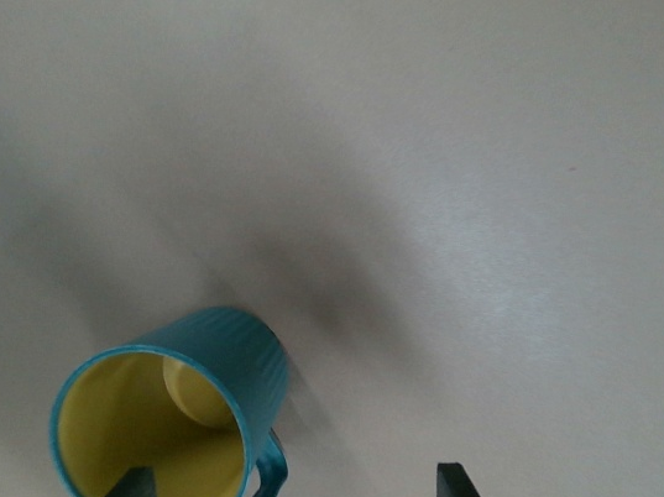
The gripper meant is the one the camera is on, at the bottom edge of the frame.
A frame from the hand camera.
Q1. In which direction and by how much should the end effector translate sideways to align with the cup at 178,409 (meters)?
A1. 0.074 meters to the left

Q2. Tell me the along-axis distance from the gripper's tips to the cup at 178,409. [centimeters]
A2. around 10.9 centimeters

